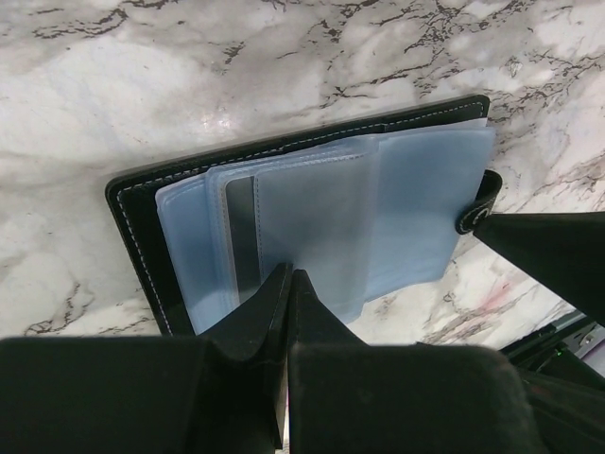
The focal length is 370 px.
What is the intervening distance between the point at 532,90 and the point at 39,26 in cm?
20.1

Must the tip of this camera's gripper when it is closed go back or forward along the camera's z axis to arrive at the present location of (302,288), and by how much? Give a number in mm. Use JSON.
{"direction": "back", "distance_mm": 34}

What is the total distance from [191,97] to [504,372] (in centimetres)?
10.8

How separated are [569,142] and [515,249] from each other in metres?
0.100

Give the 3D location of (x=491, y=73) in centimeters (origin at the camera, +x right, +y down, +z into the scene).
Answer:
(8.2, -7.0, 16.2)

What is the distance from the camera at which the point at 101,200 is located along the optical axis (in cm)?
11.5

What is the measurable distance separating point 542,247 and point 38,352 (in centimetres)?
19.0

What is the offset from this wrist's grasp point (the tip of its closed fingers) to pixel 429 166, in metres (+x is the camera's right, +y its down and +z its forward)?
(0.059, -0.046, 0.008)

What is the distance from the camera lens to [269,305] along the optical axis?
10.1cm

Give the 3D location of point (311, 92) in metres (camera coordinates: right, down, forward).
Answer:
(0.002, -0.048, 0.128)

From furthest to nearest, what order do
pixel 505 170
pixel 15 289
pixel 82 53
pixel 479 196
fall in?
pixel 505 170 > pixel 479 196 > pixel 15 289 > pixel 82 53

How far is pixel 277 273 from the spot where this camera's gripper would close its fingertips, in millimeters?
16

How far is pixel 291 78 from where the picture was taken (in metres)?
0.122

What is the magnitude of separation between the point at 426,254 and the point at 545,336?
0.322 meters

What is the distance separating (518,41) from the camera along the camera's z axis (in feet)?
0.525

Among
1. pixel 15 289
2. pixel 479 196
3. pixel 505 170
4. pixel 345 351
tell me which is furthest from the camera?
pixel 505 170

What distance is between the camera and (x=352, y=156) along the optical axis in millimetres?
137

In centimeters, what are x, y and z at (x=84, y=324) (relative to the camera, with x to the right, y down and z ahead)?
(-8.2, 3.5, 13.6)

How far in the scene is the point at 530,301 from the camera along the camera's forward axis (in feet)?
1.118

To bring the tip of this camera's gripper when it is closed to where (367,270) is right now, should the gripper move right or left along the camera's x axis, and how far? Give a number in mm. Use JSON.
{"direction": "right", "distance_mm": 36}

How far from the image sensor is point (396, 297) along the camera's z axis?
0.227 metres

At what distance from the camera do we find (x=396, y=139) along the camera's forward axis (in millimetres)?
144

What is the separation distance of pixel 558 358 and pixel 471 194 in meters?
0.370

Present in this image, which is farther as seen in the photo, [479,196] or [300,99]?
[479,196]

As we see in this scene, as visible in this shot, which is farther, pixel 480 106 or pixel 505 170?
pixel 505 170

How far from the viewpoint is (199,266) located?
13.3cm

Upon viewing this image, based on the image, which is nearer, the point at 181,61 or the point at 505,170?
the point at 181,61
